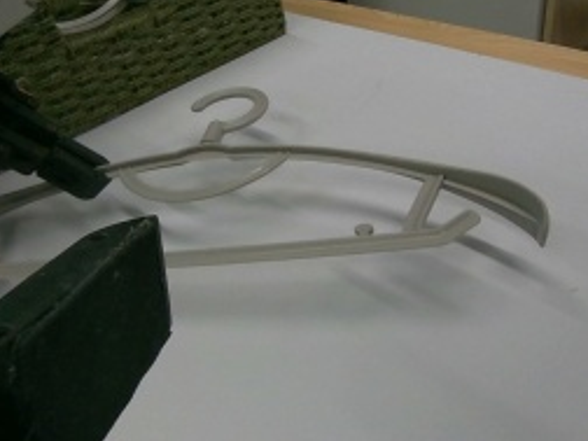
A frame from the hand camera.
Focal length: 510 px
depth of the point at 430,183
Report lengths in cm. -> Estimated at 31.3 cm.
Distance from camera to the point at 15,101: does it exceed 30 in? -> no
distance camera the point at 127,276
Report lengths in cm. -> About 8.1 cm.
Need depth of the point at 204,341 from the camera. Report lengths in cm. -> The depth is 27.7 cm.
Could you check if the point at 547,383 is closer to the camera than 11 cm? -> no
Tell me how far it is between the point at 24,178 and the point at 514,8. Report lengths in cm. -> Around 141.3 cm, point to point.
